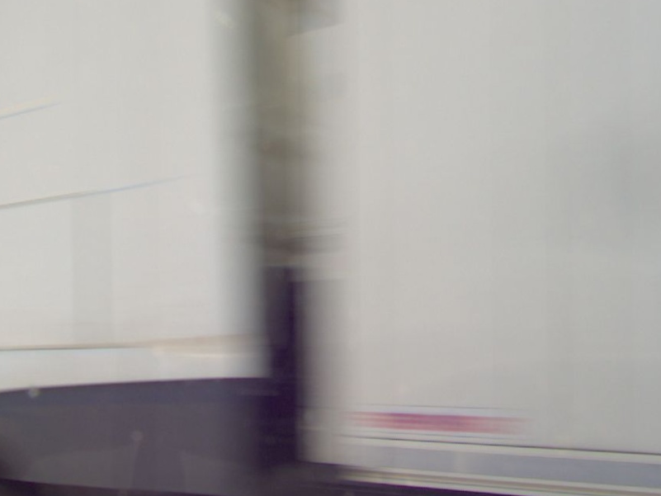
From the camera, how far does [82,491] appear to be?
8.95 feet

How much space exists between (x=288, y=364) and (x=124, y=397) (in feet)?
2.01

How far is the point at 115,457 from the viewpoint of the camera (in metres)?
2.43

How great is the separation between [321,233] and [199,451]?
70 cm

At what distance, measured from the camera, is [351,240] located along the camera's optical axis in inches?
86.6

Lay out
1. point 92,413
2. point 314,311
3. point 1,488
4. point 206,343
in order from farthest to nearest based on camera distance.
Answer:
point 1,488
point 92,413
point 206,343
point 314,311

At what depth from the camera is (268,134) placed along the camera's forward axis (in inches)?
94.0

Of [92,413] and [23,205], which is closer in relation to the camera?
[92,413]

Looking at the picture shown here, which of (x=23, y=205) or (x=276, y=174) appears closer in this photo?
(x=276, y=174)

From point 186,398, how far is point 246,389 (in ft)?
0.72

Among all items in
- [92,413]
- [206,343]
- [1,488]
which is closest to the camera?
[206,343]

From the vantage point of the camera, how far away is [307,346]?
2234mm

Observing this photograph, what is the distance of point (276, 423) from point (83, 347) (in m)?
0.79

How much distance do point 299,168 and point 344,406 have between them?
65 cm

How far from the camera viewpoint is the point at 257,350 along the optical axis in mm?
2309

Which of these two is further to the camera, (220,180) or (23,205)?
(23,205)

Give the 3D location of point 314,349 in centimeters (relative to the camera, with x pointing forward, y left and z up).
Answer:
(223, 5, -27)

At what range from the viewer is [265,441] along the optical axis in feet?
7.27

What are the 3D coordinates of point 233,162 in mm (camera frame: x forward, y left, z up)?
(2429, 290, 241)

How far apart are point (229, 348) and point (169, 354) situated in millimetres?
231

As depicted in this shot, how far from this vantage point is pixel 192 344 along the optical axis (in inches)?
94.8

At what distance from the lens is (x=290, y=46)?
237 centimetres

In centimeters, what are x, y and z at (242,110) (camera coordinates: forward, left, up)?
(242, 26, 39)
